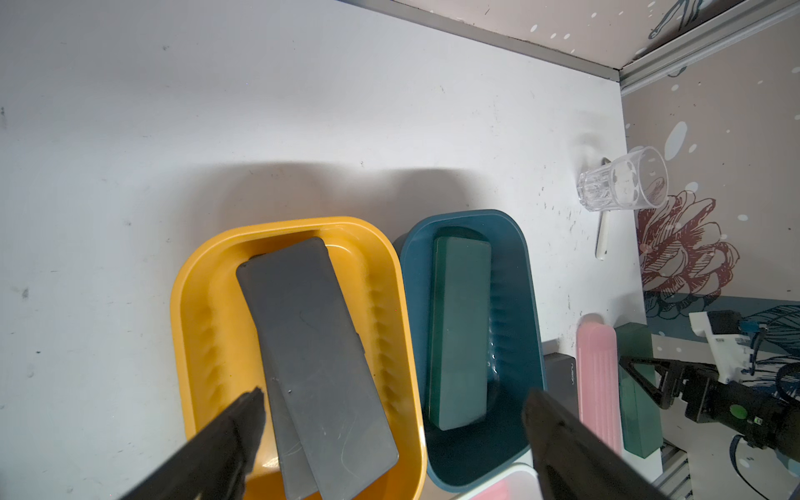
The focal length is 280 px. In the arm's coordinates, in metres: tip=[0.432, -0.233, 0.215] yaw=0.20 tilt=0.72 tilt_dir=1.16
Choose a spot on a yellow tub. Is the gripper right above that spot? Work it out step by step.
Yellow tub: pixel (186, 311)
Going straight down, the gripper lands at: (315, 331)
Offset right in the picture ≈ -0.084 m
Offset up in the picture ≈ 0.018 m
Picture right, in the arm's axes = (cos(yaw), sin(yaw)) = (cos(0.20), sin(0.20)) = (0.980, 0.199)
Picture up, in the arm's axes = (-sin(yaw), cos(yaw)) = (-0.199, 0.980)
Move = offset right · picture right + offset up · picture up = -0.084 · (0.980, 0.199) + 0.018 · (-0.199, 0.980) = (-0.086, 0.001) m
Goal = tip + move = (0.432, -0.233) + (-0.086, 0.001) = (0.346, -0.232) m
Distance to move = √((-0.086)² + 0.001²) = 0.086 m
Lined up (within 0.02 m)? 0.086 ≥ 0.02, so no
